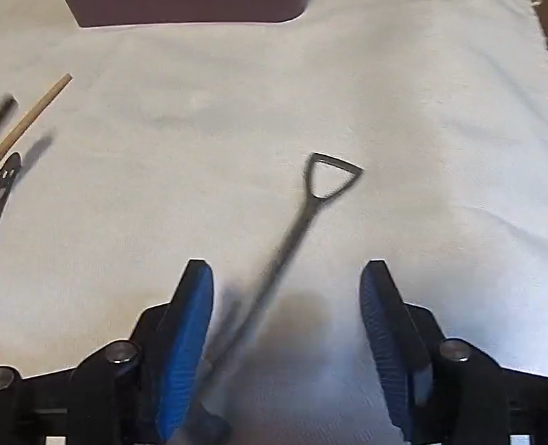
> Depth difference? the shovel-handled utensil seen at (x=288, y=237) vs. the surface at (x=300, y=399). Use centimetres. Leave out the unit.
3.0
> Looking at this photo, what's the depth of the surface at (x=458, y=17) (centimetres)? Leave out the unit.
20.1
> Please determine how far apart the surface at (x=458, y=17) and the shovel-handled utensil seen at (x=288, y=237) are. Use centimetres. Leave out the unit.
16.1
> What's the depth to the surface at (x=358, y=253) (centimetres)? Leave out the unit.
15.2
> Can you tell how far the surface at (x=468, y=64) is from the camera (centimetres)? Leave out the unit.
18.2
